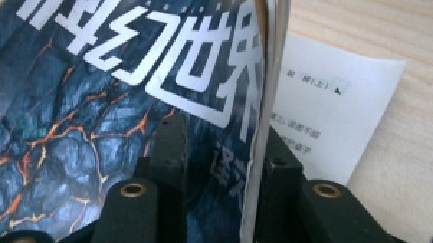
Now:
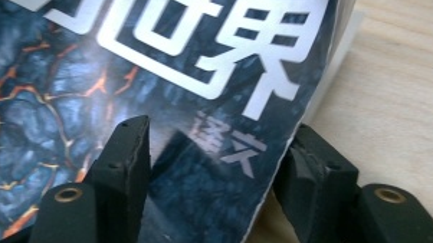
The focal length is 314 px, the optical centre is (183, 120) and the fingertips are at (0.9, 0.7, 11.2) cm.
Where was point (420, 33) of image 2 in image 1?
out of view
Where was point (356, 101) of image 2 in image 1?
[387, 144]
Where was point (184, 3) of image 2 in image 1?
[211, 40]
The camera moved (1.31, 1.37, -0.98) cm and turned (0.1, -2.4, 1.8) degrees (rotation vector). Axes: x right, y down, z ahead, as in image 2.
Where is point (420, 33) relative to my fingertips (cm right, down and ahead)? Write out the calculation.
In image 1: out of view, so can't triangulate
Estimated depth ≈ 12.2 cm
Right of the camera = (x - centre x) · depth / focal length = (420 - 183) · 12.2 / 314 = 9.2 cm
Down from the camera = (y - centre y) · depth / focal length = (33 - 120) · 12.2 / 314 = -3.4 cm
From the fingertips = (right, down, depth) - fingertips = (9.2, -3.4, 12.2) - (0.9, 0.7, 11.2) = (8.3, -4.1, 1.0) cm
Is that point where the fingertips would close? no
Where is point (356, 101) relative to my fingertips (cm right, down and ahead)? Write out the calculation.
In image 1: (387, 144)
Lens distortion: small
Corrected for the turn = (387, 144) rotated by (-0.1, 2.4, -1.8) degrees = (407, 138)
Parallax in x = 407 - 356 = 51 px
Pixels from centre = 407 - 183 = 224 px
Depth = (focal length · move right - pixels from centre · move ahead) / parallax = (314 · 1.31 - 224 · (-0.98)) / 51 = (411.34 - (-219.52)) / 51 = 630.86 / 51 = 12.4 cm
Right of the camera = (x - centre x) · depth / focal length = (356 - 183) · 12.4 / 314 = 6.8 cm
Down from the camera = (y - centre y) · depth / focal length = (101 - 120) · 12.4 / 314 = -0.8 cm
From the fingertips = (right, down, depth) - fingertips = (6.8, -0.8, 12.4) - (0.9, 0.7, 11.2) = (5.9, -1.5, 1.2) cm
Is that point where the fingertips would close? no
